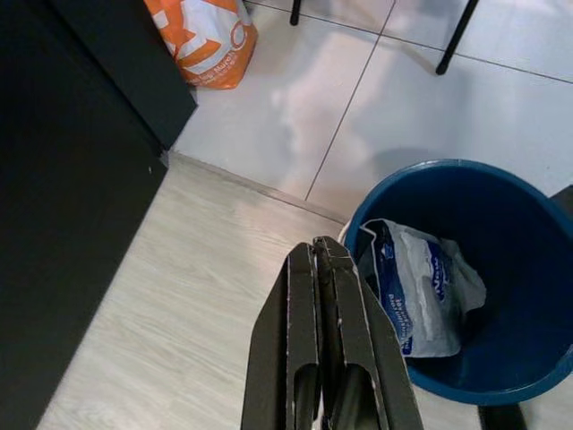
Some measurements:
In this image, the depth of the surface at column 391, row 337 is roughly 7 cm.
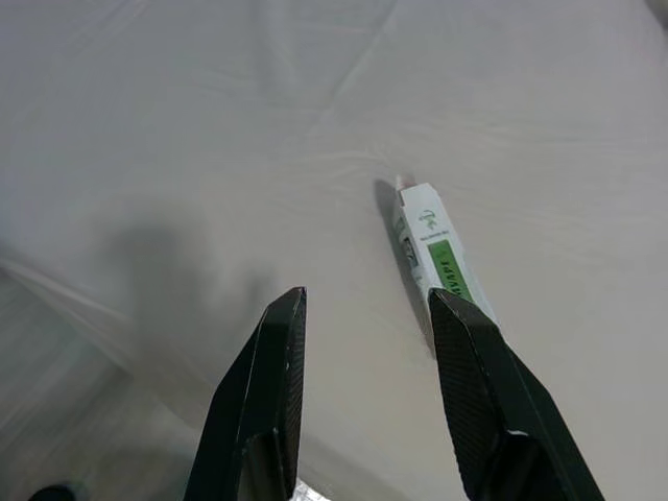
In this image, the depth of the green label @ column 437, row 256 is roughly 30 cm.
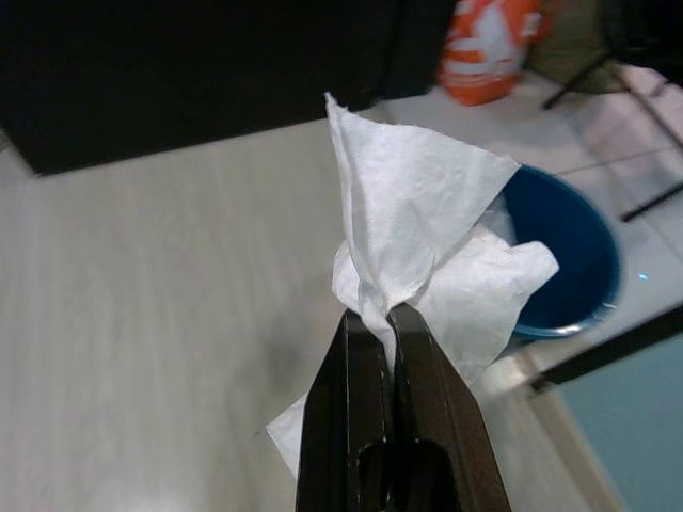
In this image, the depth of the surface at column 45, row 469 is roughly 66 cm.
